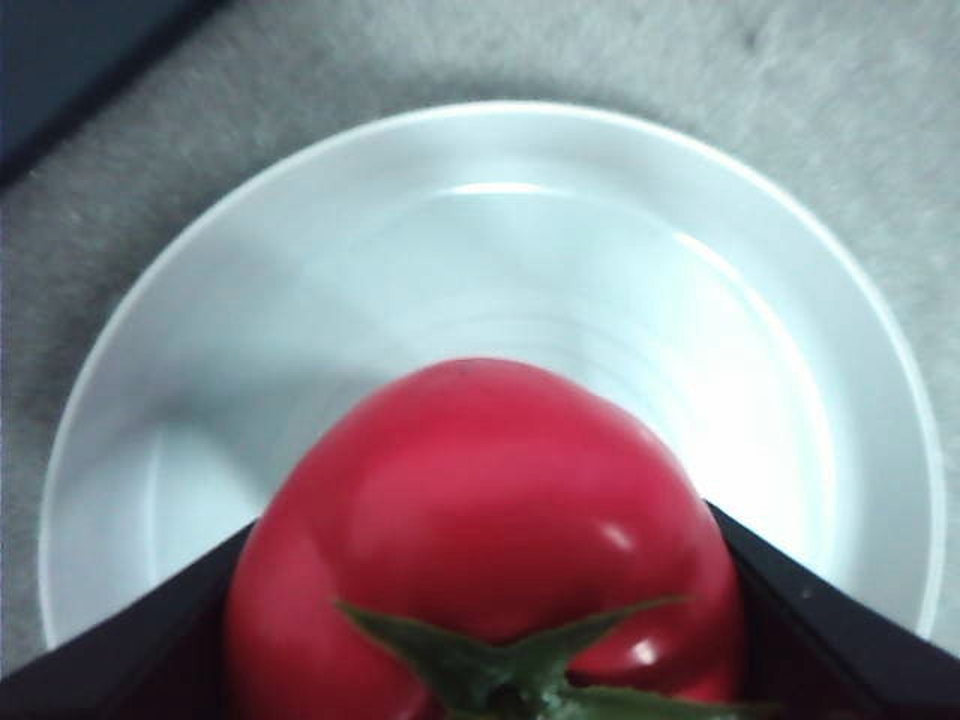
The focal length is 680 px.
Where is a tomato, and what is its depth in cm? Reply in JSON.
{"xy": [485, 501], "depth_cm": 7.5}
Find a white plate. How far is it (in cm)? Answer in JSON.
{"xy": [594, 246], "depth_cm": 15.0}
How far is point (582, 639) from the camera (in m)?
0.069
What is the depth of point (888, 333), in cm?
14.3
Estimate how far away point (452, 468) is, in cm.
7.7
